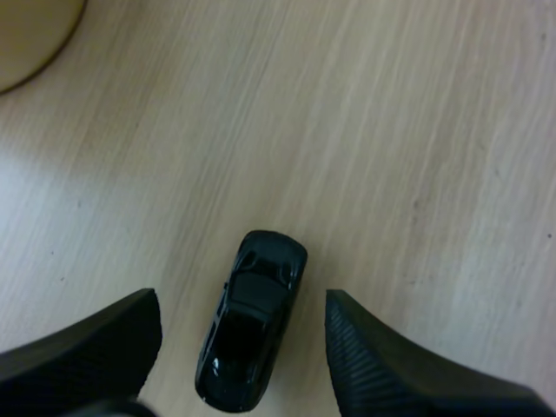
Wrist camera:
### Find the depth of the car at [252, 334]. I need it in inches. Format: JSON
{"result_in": 4.7}

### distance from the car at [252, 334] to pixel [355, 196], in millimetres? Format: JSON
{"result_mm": 70}

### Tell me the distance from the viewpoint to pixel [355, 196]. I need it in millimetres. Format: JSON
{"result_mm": 144}

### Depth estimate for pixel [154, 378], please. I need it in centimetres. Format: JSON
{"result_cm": 14.3}

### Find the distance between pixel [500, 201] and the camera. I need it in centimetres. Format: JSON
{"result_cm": 13.7}

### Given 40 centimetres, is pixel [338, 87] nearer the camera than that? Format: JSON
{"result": true}

